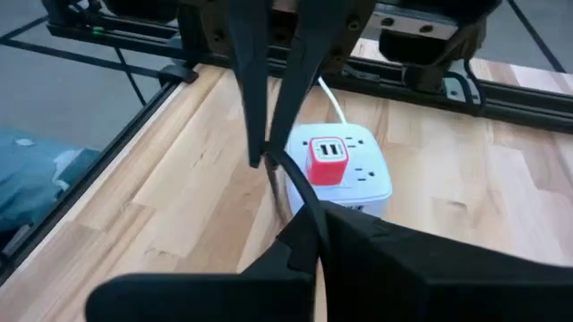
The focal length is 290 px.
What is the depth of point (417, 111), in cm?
43.0
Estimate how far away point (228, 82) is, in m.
0.448
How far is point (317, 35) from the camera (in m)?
0.109
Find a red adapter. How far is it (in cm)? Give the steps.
Pixel: (327, 157)
Endpoints: (327, 137), (327, 184)
Size in pixels = 184 - 137 = 47 px
Real size: about 4.4 cm
Distance = focal length * real size / size in pixels = 290 * 4.4 / 47 = 27.1 cm
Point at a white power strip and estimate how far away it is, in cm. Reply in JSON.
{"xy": [363, 191], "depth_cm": 27.8}
